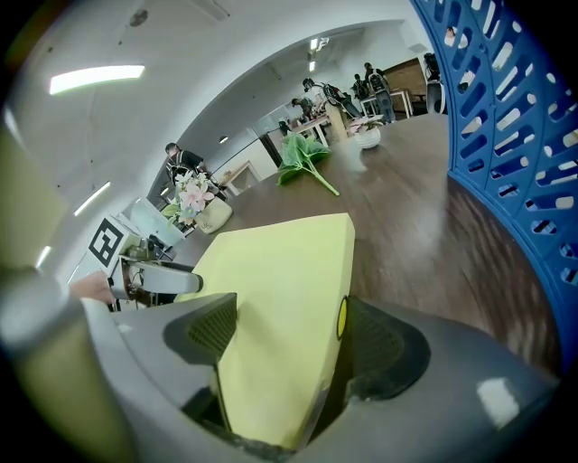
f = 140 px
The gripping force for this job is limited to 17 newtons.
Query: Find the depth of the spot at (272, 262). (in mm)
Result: 105 millimetres
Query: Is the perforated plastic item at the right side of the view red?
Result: No, it is blue.
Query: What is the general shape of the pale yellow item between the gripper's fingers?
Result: The pale yellow item is roughly rectangular.
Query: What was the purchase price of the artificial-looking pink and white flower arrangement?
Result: The photo cannot show that.
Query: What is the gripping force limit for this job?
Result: The gripping force limit is 17 newtons.
